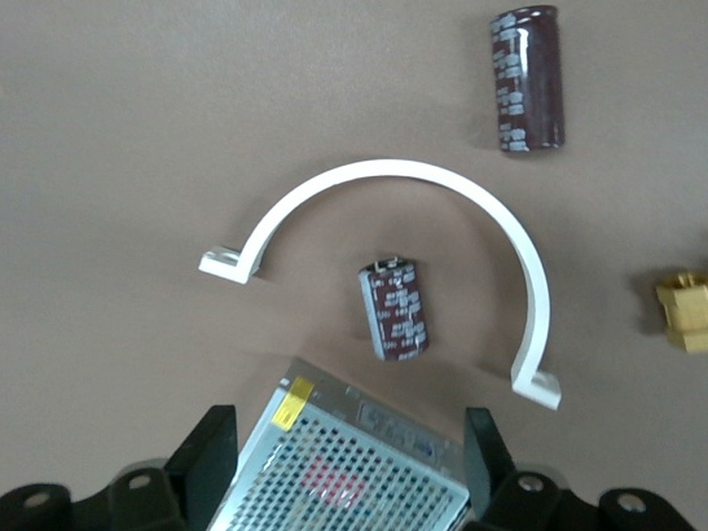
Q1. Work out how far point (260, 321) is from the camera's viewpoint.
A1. It's roughly 0.289 meters from the lens.

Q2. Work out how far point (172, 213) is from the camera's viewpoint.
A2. It's roughly 0.280 meters from the lens.

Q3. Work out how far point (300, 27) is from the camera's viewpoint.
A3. It's roughly 0.249 meters from the lens.

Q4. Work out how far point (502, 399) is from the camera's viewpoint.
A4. It's roughly 0.282 meters from the lens.

